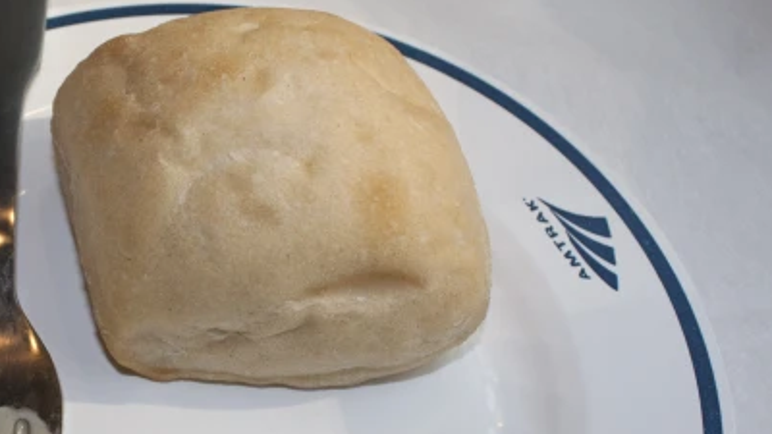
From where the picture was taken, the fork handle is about thirty-four centimetres away.
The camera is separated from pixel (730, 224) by thirty-seven centimetres.
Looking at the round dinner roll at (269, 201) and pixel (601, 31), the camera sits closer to the round dinner roll at (269, 201).
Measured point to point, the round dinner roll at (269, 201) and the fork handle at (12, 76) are nine centimetres apart.
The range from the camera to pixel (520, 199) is thirty-three centimetres.
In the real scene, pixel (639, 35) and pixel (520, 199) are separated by eleven centimetres, point to point.
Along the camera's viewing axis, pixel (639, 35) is forty-one centimetres out.
